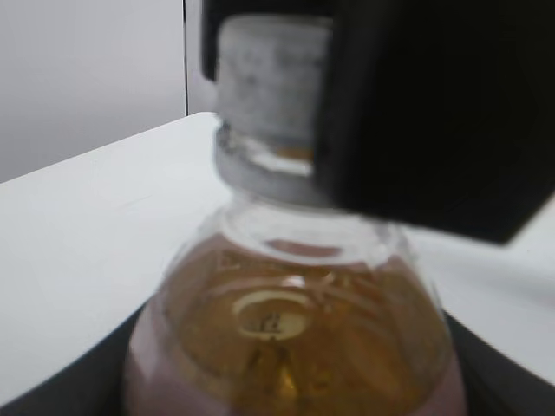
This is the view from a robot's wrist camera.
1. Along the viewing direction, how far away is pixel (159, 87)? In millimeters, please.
742 millimeters from the camera.
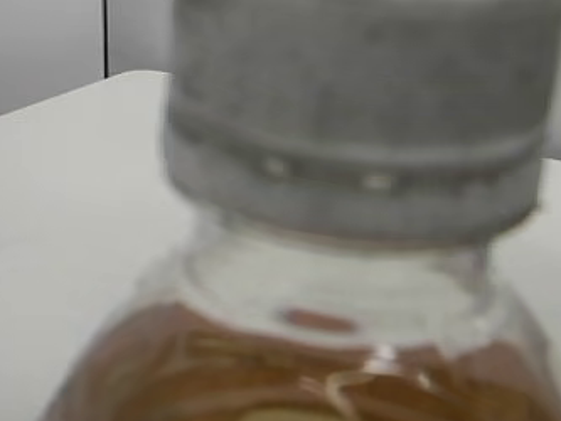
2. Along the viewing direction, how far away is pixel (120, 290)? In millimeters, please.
393 millimeters from the camera.
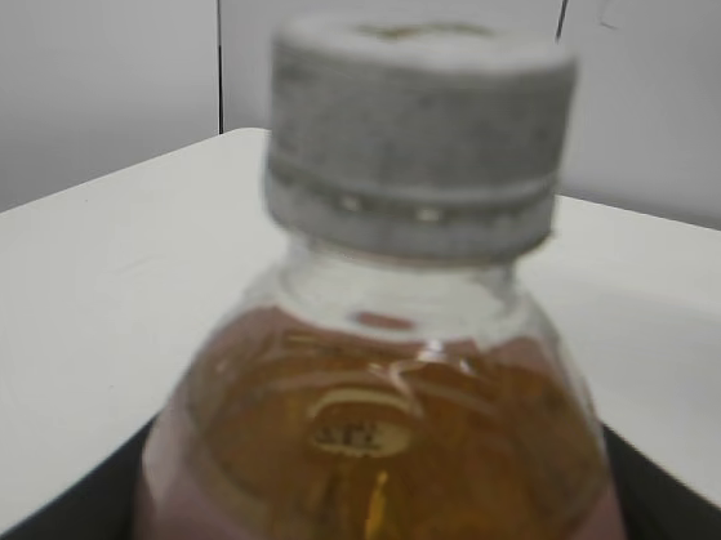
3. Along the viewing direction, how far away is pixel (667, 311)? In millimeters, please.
421 millimeters from the camera.
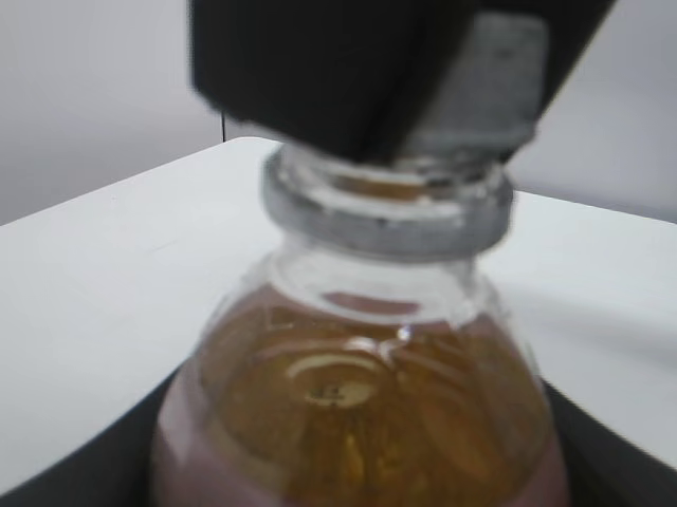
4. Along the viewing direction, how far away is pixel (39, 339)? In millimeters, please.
313 millimeters from the camera.
